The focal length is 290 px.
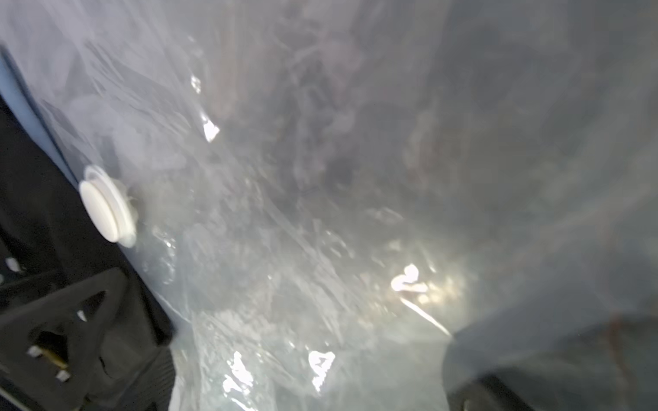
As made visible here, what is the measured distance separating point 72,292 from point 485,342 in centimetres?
20.8

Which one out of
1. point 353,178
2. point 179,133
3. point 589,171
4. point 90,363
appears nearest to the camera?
point 589,171

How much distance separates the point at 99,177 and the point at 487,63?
20.3cm

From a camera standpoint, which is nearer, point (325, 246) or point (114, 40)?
point (325, 246)

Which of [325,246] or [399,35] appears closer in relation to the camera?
[399,35]

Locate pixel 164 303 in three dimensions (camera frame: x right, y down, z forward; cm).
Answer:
(-11.3, 6.2, 18.9)

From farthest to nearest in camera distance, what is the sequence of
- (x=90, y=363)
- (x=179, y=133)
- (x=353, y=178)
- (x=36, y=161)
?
(x=36, y=161)
(x=90, y=363)
(x=179, y=133)
(x=353, y=178)

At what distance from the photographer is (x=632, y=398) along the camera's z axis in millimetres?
79

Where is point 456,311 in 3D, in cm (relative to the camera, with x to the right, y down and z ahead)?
(3.8, 3.0, 9.3)

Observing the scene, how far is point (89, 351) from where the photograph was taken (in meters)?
0.154

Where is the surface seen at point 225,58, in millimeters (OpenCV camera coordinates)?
(-38, -50, 103)

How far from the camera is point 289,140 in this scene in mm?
102

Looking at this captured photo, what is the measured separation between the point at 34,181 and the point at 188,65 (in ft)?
0.655

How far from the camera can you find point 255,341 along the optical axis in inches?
5.85

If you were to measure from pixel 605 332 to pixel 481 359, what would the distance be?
0.030m

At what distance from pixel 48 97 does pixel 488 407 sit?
28.1 centimetres

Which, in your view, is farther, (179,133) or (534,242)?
(179,133)

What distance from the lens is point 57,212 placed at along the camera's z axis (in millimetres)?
203

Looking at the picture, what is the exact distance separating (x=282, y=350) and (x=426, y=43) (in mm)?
130

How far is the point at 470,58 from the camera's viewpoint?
0.071 metres

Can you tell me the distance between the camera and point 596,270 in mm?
74

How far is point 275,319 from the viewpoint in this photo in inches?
5.36

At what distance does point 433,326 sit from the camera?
0.320ft
